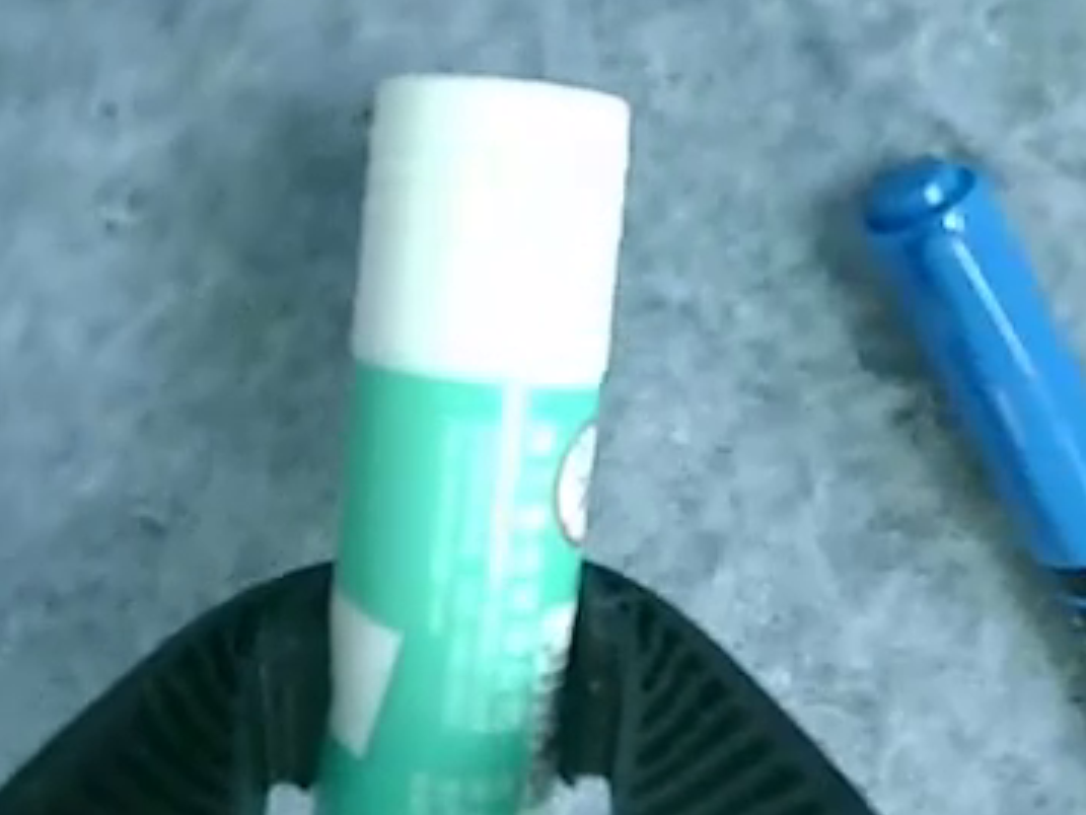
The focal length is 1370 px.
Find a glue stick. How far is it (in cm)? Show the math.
Pixel: (494, 199)
Endpoints: (338, 564), (577, 588)
Size in pixels = √((577 - 338)² + (588 - 564)²) = 240 px
Physical size ≈ 2.0 cm
Depth = focal length · physical size / size in pixels = 1370 · 2.0 / 240 = 11.4 cm
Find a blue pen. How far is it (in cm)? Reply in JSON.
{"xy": [941, 235], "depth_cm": 11.7}
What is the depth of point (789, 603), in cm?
14.2
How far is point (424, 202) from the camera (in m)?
0.10
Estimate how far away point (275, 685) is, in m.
0.11
